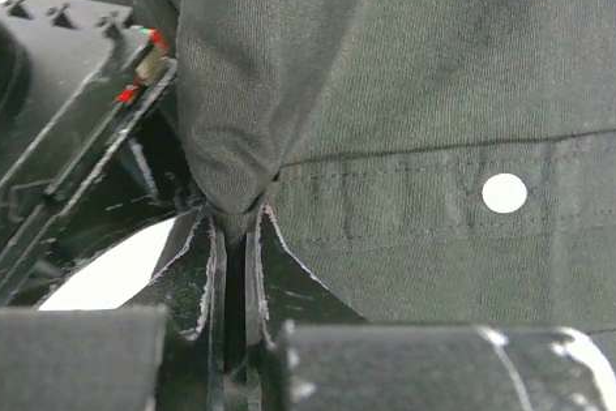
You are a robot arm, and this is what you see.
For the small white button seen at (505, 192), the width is 15 millimeters.
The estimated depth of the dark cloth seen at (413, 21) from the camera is 172 millimeters.
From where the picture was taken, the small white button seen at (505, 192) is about 179 millimeters away.
